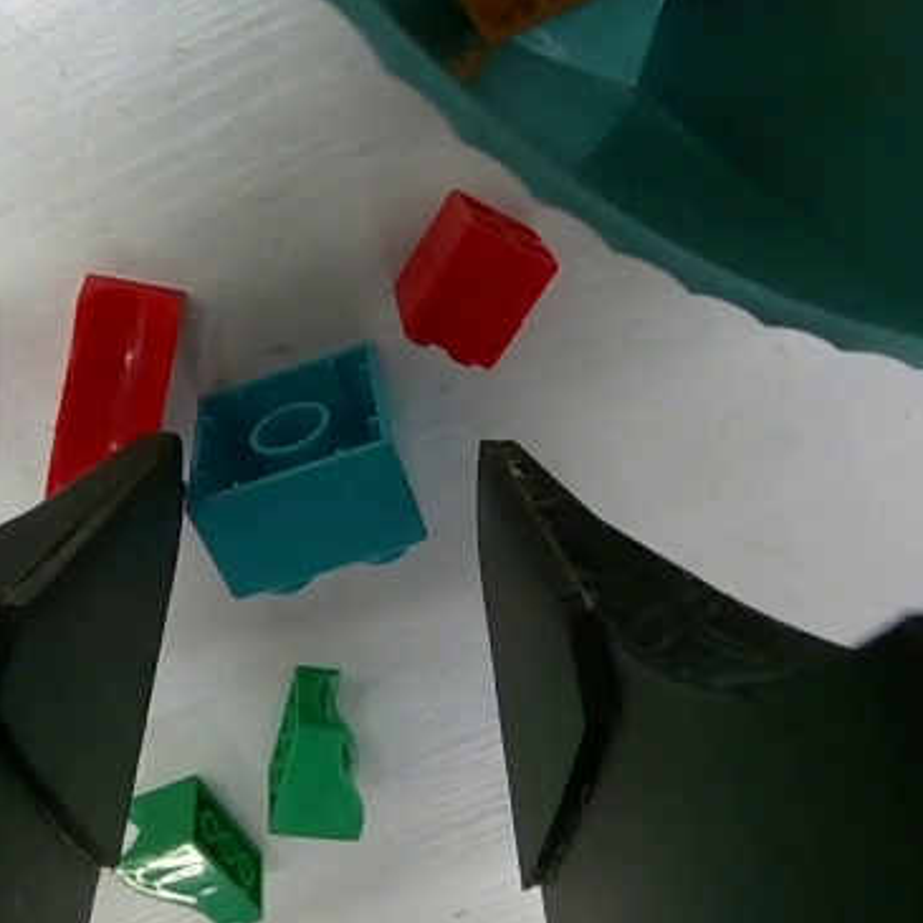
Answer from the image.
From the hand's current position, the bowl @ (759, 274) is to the right.
